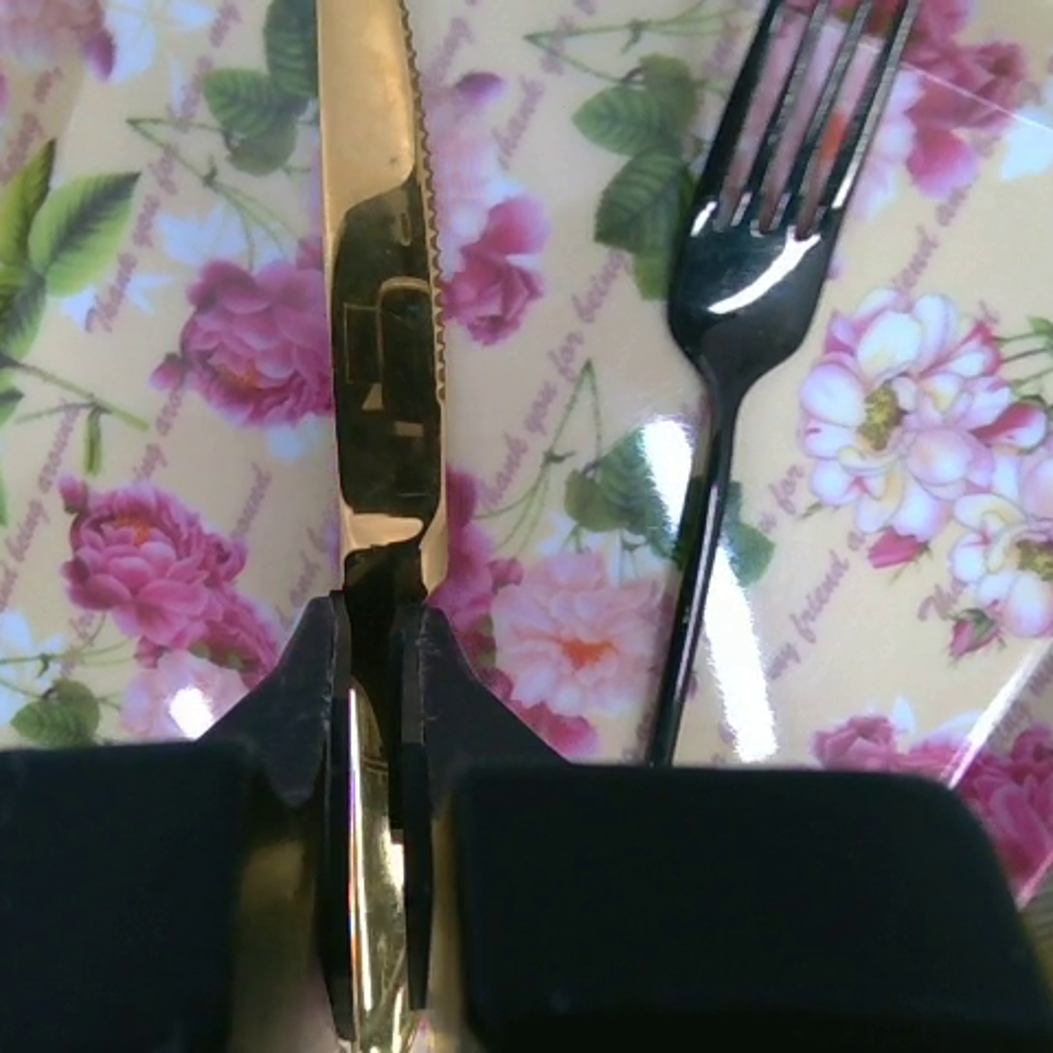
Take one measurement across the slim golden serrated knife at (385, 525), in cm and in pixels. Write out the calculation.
Actual size ~ 1.7 cm
Edge pixels: (341, 526), (446, 525)
Size in pixels = sqrt((446 - 341)**2 + (526 - 525)**2) = 105 px
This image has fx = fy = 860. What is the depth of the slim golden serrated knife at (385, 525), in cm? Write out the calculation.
Depth = focal length * actual size / size in pixels = 860 * 1.7 / 105 = 13.9 cm
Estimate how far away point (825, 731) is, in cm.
15.4
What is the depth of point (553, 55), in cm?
13.5
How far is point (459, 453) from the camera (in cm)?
14.9
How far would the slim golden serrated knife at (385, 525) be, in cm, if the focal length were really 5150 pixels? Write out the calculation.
Depth = focal length * actual size / size in pixels = 5150 * 1.7 / 105 = 83.4 cm
